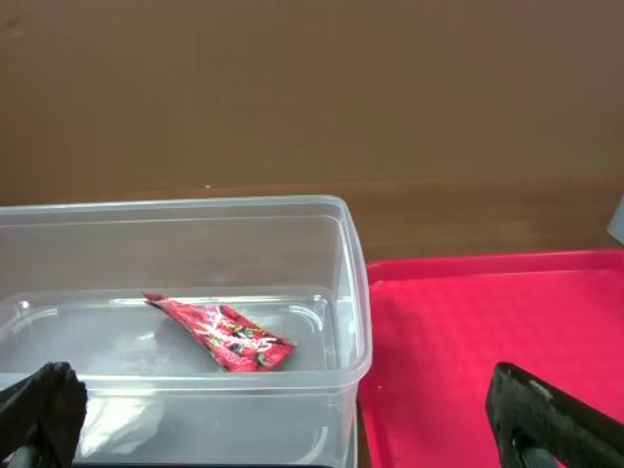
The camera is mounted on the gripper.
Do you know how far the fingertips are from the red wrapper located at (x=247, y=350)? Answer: 231 mm
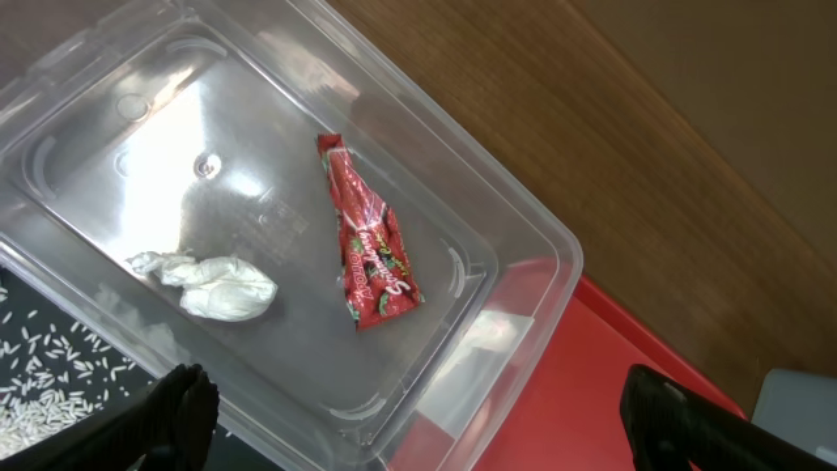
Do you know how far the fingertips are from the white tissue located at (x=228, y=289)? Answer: 188 mm
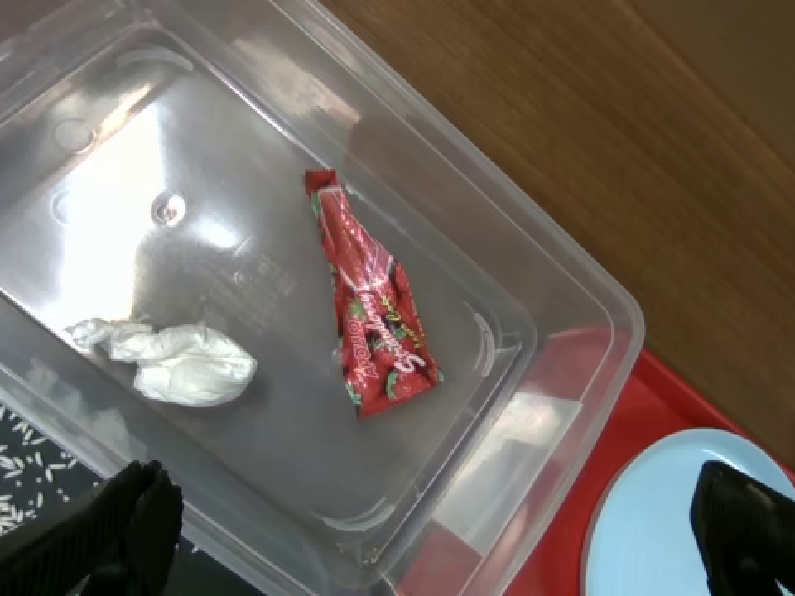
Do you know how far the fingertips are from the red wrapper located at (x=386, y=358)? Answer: 202 mm
